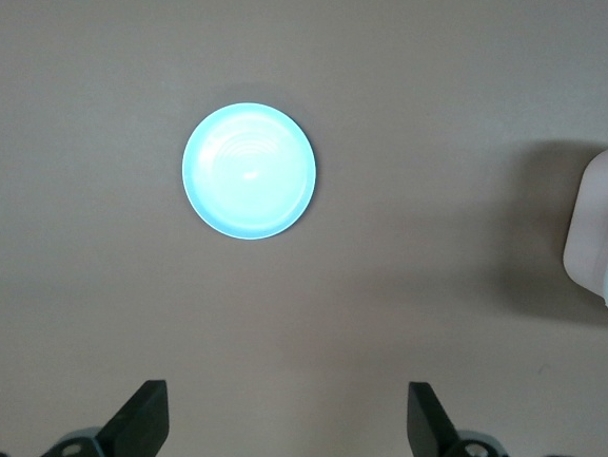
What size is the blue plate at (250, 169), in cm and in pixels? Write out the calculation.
Physical size ≈ 18.5 cm
Opposite edges: (249, 103), (249, 239)
Size in the image = 239 - 103 = 136 px
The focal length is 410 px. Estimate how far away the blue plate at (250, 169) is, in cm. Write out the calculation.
Distance = focal length · physical size / size in the image = 410 · 18.5 / 136 = 55.8 cm
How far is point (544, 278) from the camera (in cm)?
59.9
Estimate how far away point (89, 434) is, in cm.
12.0
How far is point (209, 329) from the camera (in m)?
0.627
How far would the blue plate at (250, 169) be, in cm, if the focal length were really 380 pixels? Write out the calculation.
Distance = focal length · physical size / size in the image = 380 · 18.5 / 136 = 51.7 cm
